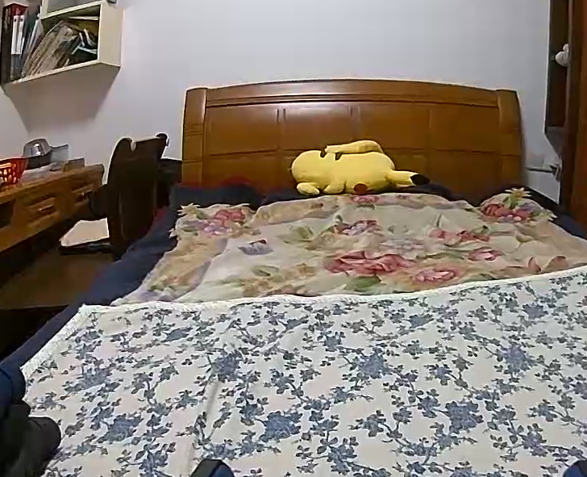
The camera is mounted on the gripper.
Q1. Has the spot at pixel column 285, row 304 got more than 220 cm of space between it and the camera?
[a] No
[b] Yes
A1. a

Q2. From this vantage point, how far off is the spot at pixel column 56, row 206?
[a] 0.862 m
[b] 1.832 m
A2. b

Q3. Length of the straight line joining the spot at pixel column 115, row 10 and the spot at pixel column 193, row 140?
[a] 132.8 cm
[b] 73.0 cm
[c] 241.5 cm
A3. b

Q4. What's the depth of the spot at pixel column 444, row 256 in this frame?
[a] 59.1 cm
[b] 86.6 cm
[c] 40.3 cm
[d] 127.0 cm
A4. d

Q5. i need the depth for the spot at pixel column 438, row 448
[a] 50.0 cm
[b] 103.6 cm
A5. a

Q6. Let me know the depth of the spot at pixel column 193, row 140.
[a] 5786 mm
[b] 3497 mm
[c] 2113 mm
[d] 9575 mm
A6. c

